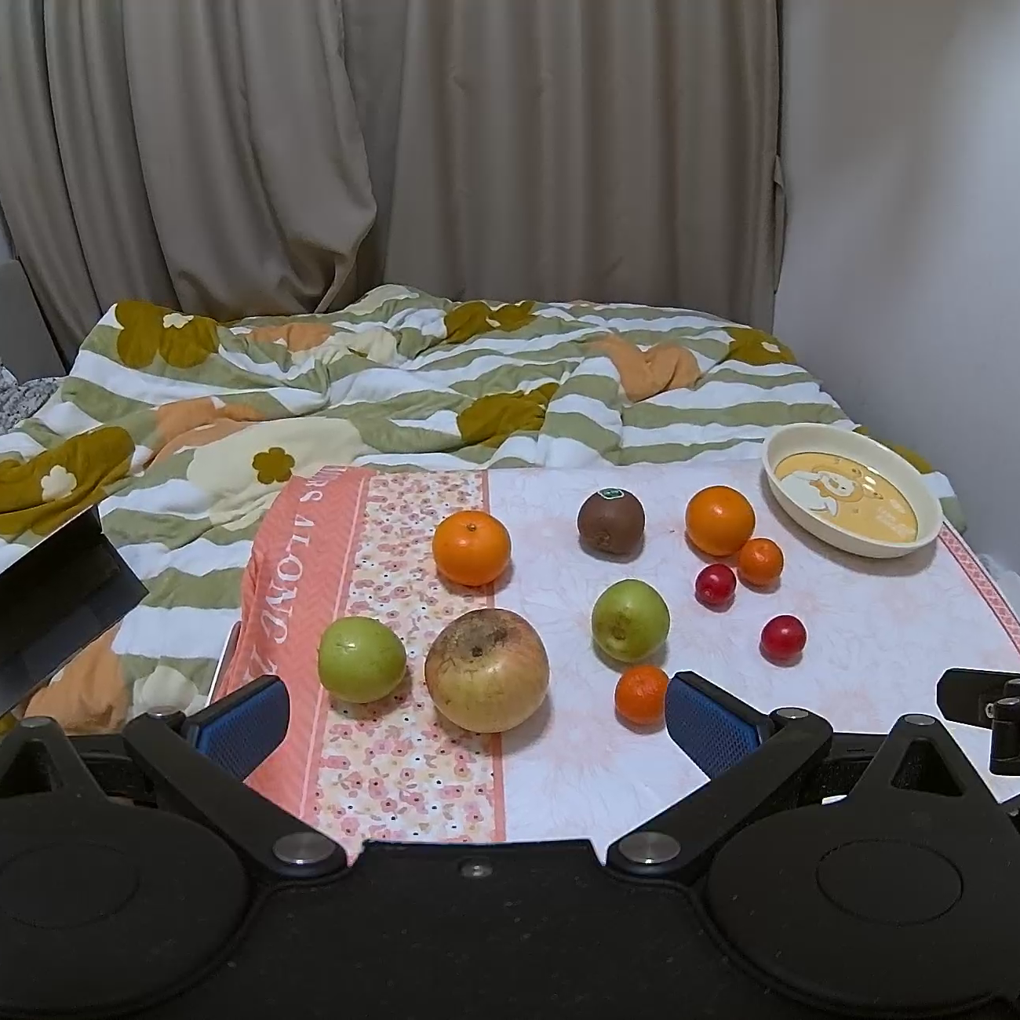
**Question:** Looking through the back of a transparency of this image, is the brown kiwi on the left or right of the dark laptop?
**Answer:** left

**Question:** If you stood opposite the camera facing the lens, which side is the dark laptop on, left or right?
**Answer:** right

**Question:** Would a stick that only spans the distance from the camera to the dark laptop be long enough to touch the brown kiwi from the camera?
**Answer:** yes

